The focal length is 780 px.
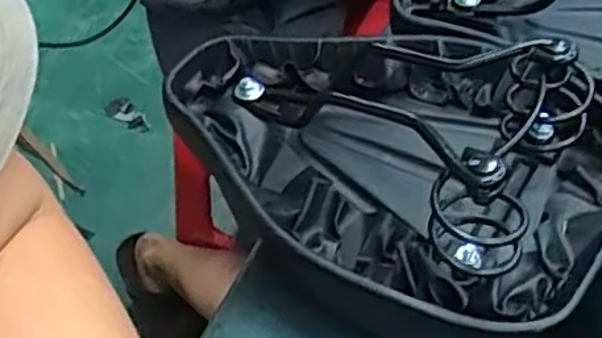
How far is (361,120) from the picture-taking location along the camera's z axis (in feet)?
1.500

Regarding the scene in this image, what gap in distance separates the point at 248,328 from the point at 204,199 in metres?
0.723

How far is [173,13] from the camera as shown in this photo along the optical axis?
0.861 m

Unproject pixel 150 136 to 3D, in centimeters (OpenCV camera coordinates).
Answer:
(-30.9, -6.8, 160.1)

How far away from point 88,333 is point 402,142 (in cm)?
20.9

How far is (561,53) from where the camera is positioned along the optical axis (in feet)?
1.251

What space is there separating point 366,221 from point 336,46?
125 millimetres

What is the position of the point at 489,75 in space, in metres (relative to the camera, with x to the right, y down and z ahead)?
(0.109, -0.054, 0.454)

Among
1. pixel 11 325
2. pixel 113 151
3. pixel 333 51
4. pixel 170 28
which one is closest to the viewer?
pixel 11 325

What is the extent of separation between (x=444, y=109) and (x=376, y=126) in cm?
4.4

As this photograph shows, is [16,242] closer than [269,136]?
Yes

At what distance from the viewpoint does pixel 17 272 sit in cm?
31.8

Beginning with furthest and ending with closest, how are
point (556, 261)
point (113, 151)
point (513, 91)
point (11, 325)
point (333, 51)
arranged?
point (113, 151)
point (333, 51)
point (513, 91)
point (556, 261)
point (11, 325)

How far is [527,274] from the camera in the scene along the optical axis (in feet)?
1.241

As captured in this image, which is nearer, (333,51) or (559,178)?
(559,178)

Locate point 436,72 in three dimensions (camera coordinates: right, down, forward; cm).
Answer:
(8.1, -5.7, 46.4)

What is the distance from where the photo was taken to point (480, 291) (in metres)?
0.357

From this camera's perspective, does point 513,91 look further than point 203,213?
No

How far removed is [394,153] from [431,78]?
5.9 cm

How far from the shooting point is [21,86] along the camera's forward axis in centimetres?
30.3

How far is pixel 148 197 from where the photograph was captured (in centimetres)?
160.3

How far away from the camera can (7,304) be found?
31.0 centimetres

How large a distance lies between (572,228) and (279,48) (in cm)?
20.4
